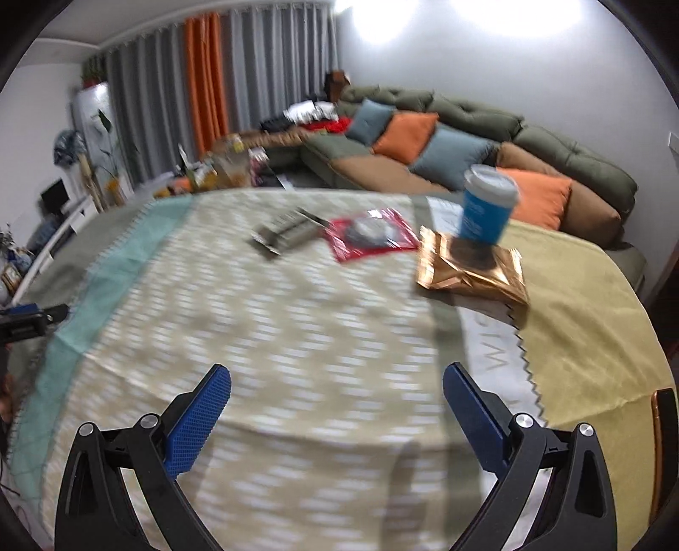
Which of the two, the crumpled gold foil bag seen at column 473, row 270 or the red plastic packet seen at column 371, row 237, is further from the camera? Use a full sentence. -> Given the crumpled gold foil bag seen at column 473, row 270 and the red plastic packet seen at column 371, row 237, the farther one from the lens is the red plastic packet.
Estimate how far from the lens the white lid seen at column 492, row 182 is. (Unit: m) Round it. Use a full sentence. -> The estimated depth of the white lid seen at column 492, row 182 from the camera is 0.20 m.
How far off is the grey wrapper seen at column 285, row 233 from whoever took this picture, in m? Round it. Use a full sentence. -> In camera coordinates, the grey wrapper seen at column 285, row 233 has a depth of 0.24 m.
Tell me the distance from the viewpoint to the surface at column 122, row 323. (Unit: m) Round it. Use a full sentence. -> Measured from the camera, the surface at column 122, row 323 is 0.17 m away.
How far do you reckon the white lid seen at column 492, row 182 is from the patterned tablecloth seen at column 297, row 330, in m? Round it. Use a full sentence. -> The white lid seen at column 492, row 182 and the patterned tablecloth seen at column 297, row 330 sit about 0.22 m from each other.
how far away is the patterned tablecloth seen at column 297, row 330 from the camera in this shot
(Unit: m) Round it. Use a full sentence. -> The camera sees the patterned tablecloth seen at column 297, row 330 at a depth of 0.17 m.
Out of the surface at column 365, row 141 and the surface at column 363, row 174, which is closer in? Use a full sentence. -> Out of the surface at column 365, row 141 and the surface at column 363, row 174, closest to the camera is the surface at column 363, row 174.
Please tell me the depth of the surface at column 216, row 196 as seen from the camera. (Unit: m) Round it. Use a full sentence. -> Seen from the camera, the surface at column 216, row 196 lies at a depth of 0.30 m.
